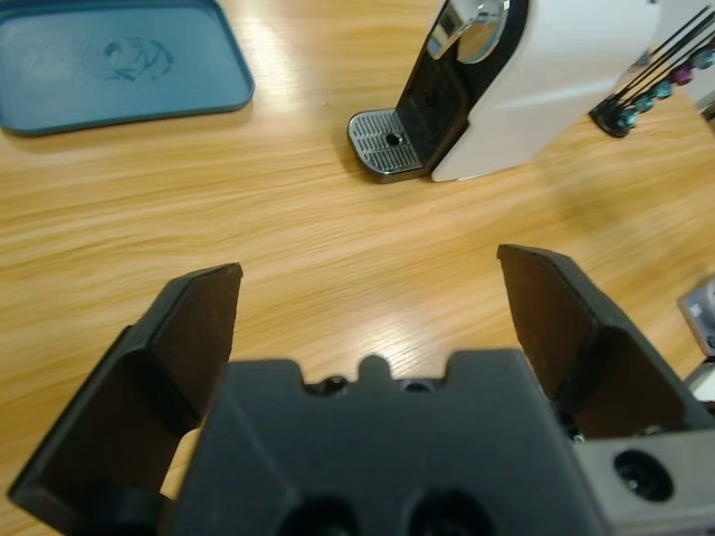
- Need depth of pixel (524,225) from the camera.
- Somewhere near 45.5 cm.
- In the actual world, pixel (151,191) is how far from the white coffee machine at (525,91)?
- ~35.7 cm
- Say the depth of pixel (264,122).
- Approximately 36.9 cm.
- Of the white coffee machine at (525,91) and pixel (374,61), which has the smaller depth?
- Pretty sure it's the white coffee machine at (525,91).
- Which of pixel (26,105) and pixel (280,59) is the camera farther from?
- I think pixel (280,59).
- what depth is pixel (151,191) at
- That's 30.9 cm.
